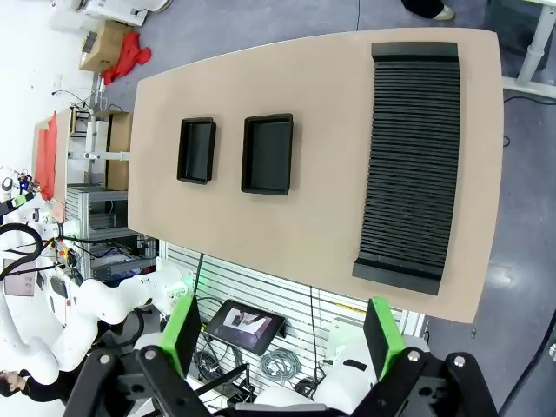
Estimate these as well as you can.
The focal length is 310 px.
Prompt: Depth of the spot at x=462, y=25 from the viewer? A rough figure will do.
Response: The spot at x=462, y=25 is at a depth of 115 centimeters.

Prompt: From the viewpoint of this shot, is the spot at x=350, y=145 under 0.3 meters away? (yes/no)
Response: no

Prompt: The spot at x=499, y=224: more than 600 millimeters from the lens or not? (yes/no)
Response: yes

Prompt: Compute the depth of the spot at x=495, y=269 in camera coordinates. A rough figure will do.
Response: The distance from the camera to the spot at x=495, y=269 is 120 centimeters.

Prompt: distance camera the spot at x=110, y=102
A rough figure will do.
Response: The estimated depth of the spot at x=110, y=102 from the camera is 288 centimeters.

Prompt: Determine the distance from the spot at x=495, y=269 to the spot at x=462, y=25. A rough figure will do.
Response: The spot at x=495, y=269 and the spot at x=462, y=25 are 121 centimeters apart.

